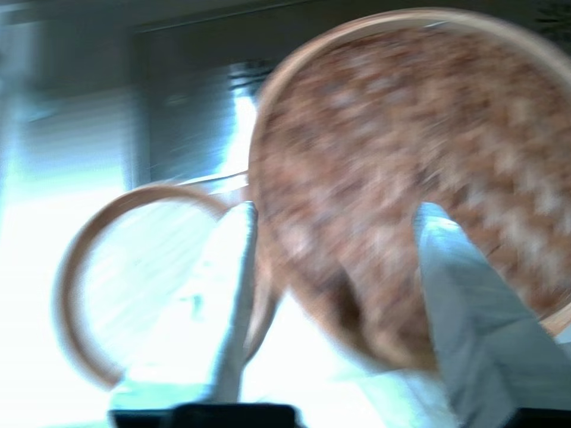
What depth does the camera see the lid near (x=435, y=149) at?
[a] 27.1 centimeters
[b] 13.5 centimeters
[a] 27.1 centimeters
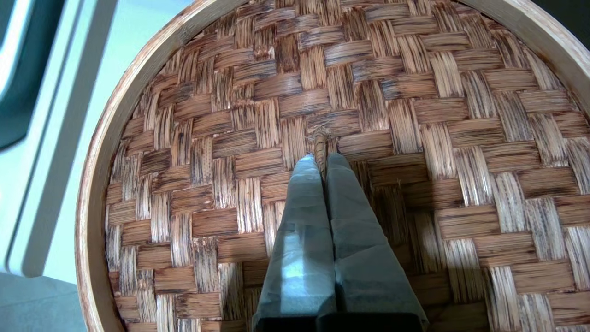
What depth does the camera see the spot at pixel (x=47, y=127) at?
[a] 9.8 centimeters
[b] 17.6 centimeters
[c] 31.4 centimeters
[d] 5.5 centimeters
[c] 31.4 centimeters
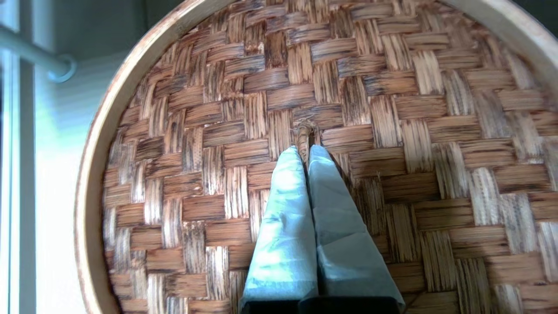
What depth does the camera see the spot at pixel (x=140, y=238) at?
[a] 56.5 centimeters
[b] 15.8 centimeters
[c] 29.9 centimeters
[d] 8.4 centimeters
[b] 15.8 centimeters
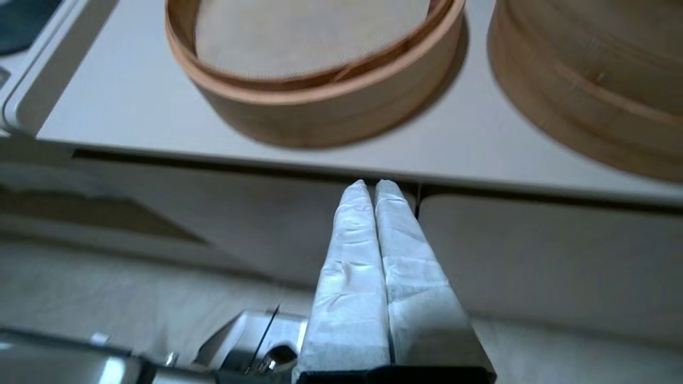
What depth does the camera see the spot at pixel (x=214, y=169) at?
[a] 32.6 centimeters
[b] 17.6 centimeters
[a] 32.6 centimeters
